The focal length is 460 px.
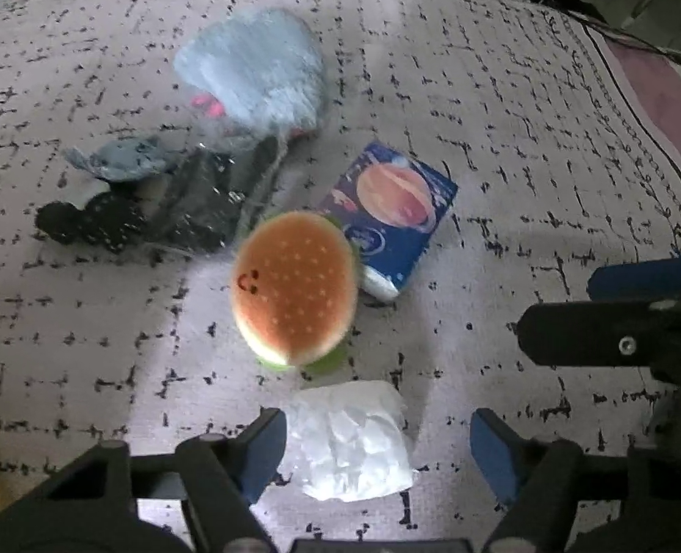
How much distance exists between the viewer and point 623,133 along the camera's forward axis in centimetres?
34.1

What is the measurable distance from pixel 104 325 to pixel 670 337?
22.1 cm

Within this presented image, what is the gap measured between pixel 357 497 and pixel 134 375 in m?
0.110

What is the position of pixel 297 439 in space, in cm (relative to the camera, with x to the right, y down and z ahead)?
(-1.7, 6.3, 16.8)

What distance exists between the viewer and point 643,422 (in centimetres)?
18.7

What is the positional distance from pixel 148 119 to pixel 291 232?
0.179 m

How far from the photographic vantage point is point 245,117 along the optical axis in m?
0.227

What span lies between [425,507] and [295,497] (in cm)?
5.2

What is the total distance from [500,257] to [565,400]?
0.268 feet

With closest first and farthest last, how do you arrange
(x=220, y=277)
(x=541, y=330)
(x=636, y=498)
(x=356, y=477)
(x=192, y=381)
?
(x=636, y=498) → (x=541, y=330) → (x=356, y=477) → (x=192, y=381) → (x=220, y=277)

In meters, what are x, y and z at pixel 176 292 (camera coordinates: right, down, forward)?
(-0.078, 0.007, 0.206)

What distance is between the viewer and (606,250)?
244mm

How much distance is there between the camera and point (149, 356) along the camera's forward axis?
0.620 feet

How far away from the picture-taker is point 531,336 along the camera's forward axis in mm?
109

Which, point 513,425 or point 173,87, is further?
point 173,87

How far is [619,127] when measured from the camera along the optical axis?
1.140ft

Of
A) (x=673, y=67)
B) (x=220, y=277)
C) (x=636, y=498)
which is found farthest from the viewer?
(x=673, y=67)

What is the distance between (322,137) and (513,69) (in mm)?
203

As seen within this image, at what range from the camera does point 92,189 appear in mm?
213

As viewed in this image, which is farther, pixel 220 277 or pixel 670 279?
pixel 220 277

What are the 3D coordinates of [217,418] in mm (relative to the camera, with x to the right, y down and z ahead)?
(-50, 56, 172)

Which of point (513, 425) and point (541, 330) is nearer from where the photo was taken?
point (541, 330)

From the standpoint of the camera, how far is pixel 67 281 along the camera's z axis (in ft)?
0.680
